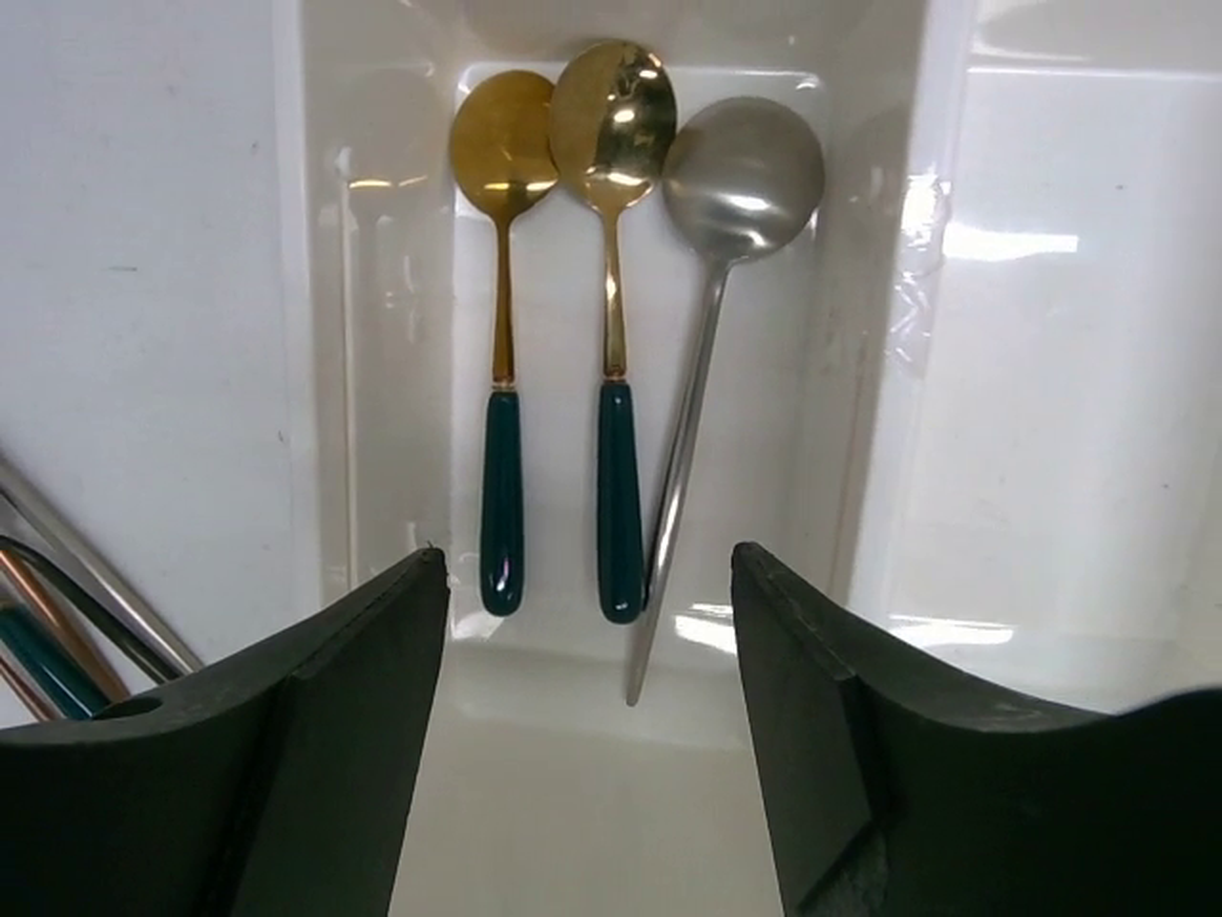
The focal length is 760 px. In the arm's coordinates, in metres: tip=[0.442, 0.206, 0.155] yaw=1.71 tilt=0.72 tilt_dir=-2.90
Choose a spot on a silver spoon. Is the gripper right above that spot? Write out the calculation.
Silver spoon: pixel (745, 163)
Going straight down, the gripper lands at: (629, 471)
Offset right in the picture ≈ 0.037 m
Offset up in the picture ≈ 0.097 m
Picture right, in the arm's axes = (cos(yaw), sin(yaw)) = (cos(1.71), sin(1.71)) = (-0.139, 0.990)
Picture up, in the arm's axes = (-sin(yaw), cos(yaw)) = (-0.990, -0.139)
Move = offset right × picture right + offset up × picture up = 0.037 × (-0.139, 0.990) + 0.097 × (-0.990, -0.139) = (-0.101, 0.023) m
New position = tip + move = (0.442, 0.206) + (-0.101, 0.023) = (0.341, 0.229) m
Distance to move = √((-0.101)² + 0.023²) = 0.104 m
Lined up (within 0.02 m)? 0.104 ≥ 0.02, so no
